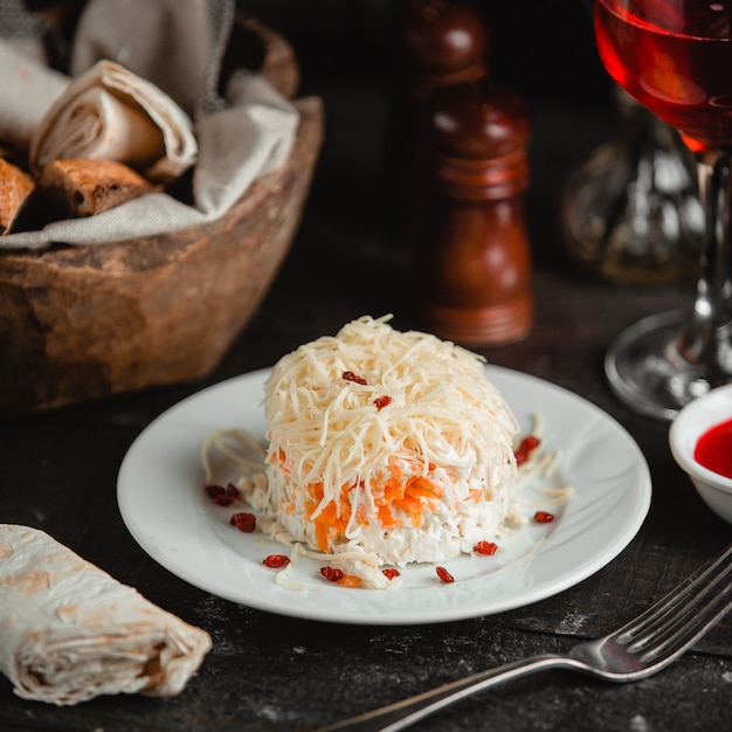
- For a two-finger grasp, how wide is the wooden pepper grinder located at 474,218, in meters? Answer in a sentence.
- The width across the wooden pepper grinder located at 474,218 works out to 0.050 m.
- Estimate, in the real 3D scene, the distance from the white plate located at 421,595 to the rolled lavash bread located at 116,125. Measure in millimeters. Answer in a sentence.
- In the real scene, the white plate located at 421,595 and the rolled lavash bread located at 116,125 are separated by 268 mm, point to point.
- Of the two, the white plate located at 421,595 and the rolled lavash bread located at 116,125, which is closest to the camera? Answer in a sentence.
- Comparing the white plate located at 421,595 with the rolled lavash bread located at 116,125, the nearer to the camera is the white plate.
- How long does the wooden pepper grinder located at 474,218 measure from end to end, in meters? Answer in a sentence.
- The longest visible dimension of the wooden pepper grinder located at 474,218 is 0.129 m.
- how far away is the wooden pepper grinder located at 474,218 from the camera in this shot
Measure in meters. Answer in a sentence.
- From the lens, the wooden pepper grinder located at 474,218 is about 0.909 m away.
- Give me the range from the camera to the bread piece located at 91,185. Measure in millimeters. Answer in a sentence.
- The bread piece located at 91,185 lies at roughly 793 mm from the camera.
